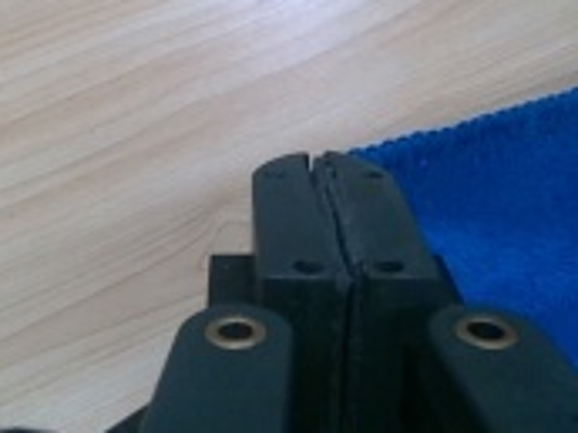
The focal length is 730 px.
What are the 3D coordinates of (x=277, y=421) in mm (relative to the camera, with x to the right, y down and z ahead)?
(-1, 17, 61)

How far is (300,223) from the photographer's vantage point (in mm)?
94

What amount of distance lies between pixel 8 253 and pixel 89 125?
0.06 meters

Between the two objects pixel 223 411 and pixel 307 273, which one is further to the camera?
pixel 307 273

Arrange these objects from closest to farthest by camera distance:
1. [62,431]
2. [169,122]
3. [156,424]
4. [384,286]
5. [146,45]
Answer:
[156,424]
[384,286]
[62,431]
[169,122]
[146,45]

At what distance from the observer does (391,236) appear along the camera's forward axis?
9.1 centimetres

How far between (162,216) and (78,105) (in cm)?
6.0

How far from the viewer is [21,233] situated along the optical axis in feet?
0.77

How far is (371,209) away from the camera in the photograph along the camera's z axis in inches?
3.88

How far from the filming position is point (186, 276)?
23.0 centimetres

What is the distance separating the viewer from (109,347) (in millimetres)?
216

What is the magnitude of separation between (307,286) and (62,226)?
17.3 cm

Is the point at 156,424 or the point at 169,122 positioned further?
the point at 169,122

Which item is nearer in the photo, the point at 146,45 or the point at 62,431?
the point at 62,431

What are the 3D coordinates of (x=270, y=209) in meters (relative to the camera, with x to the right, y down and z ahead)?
(-0.003, -0.001, 0.098)

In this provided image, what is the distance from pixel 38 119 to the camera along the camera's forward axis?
0.26 m

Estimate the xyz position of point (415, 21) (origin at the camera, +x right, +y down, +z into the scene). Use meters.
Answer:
(0.052, -0.081, 0.303)

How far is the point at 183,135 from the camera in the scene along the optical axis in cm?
26.2

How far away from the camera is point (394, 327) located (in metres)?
0.08

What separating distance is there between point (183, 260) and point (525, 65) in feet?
0.52

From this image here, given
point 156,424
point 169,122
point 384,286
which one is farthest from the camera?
point 169,122

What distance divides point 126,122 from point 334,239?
187mm

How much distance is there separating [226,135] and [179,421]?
208 millimetres
